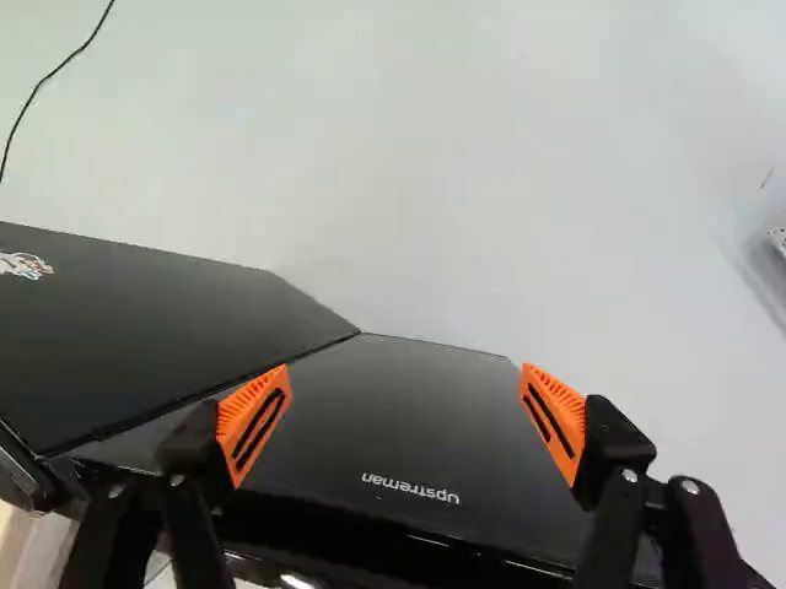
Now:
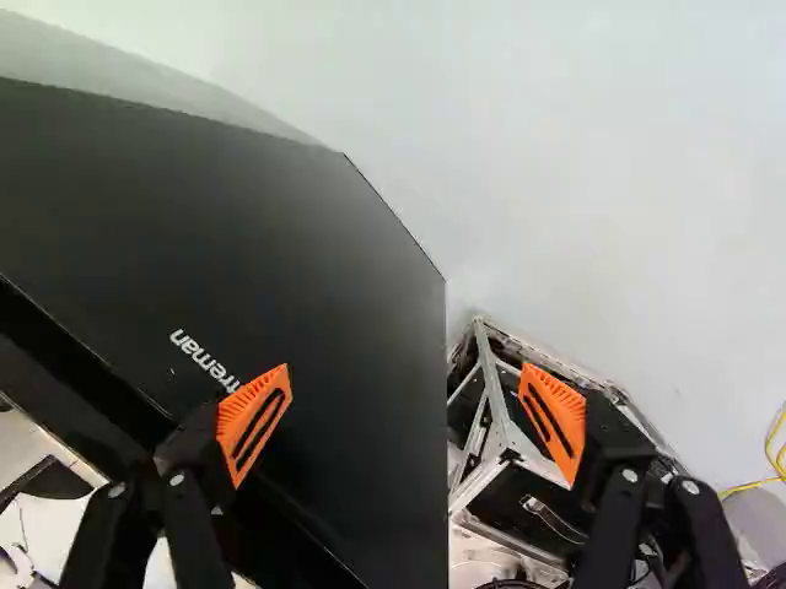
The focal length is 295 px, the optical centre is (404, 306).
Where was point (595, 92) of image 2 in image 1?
[569, 312]
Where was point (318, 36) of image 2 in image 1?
[362, 254]
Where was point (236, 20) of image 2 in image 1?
[303, 236]
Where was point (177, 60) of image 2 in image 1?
[250, 254]
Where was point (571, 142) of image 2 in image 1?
[555, 346]
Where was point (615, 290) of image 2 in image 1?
hidden
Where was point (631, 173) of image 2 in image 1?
[608, 374]
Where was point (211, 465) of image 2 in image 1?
on the gripper
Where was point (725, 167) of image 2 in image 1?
[686, 375]
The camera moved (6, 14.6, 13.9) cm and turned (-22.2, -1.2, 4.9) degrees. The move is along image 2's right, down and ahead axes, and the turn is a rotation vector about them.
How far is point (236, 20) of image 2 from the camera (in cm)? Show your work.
Same point in image 1: (303, 236)
Lens distortion: too large to triangulate
Estimated depth ≈ 71.7 cm
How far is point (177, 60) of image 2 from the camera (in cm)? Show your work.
Same point in image 1: (250, 254)
Lens distortion: too large to triangulate
Estimated depth ≈ 76.9 cm
